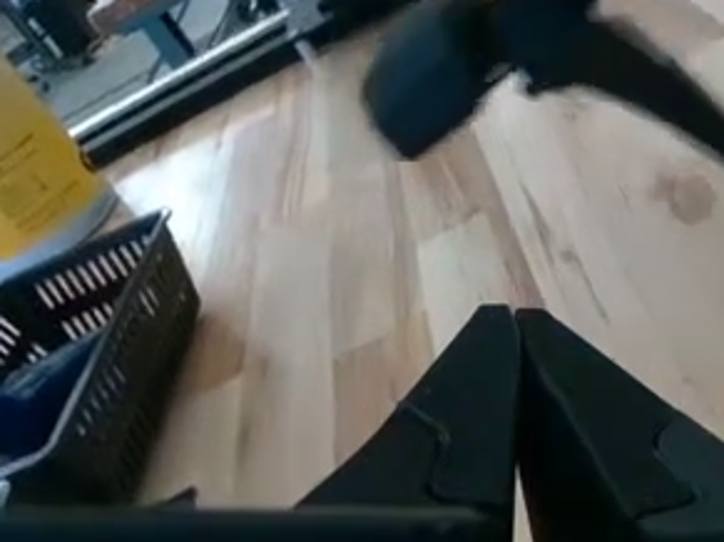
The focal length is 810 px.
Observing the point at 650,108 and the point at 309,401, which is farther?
the point at 309,401

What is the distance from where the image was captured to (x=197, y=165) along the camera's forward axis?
604mm

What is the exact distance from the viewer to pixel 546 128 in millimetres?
384

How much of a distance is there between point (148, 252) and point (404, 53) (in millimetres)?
195

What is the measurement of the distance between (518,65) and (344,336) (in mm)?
162

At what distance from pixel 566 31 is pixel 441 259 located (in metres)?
0.154

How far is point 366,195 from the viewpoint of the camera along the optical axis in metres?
0.429

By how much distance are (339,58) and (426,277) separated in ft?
1.088

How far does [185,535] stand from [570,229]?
11.61 inches

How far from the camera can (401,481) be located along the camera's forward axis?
6.3 centimetres

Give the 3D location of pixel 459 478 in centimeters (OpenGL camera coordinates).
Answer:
(0.8, -1.6, -6.3)

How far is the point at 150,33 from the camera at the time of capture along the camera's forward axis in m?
1.695

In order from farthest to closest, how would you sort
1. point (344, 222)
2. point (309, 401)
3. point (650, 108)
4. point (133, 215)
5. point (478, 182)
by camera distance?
point (133, 215) > point (344, 222) > point (478, 182) > point (309, 401) > point (650, 108)

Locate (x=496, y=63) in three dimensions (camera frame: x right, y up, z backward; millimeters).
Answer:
(37, 57, -214)

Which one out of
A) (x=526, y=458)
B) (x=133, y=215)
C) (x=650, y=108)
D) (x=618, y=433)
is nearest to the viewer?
(x=618, y=433)

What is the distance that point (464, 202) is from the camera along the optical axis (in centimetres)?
37.2

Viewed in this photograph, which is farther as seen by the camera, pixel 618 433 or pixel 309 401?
pixel 309 401

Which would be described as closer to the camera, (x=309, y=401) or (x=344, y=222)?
(x=309, y=401)

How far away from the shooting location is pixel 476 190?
0.374m

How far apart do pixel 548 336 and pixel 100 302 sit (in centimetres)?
36.9

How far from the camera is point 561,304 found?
0.286m

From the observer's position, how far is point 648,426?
0.070m

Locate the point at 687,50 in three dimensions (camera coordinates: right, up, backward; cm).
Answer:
(15.6, 10.5, -36.7)
